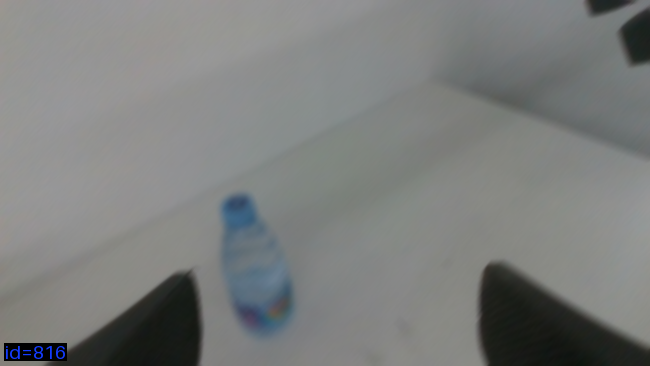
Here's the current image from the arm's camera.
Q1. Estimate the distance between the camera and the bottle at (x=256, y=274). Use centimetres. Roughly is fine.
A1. Looks like 44 cm.

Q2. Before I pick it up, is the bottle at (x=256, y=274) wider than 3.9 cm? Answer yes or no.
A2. yes

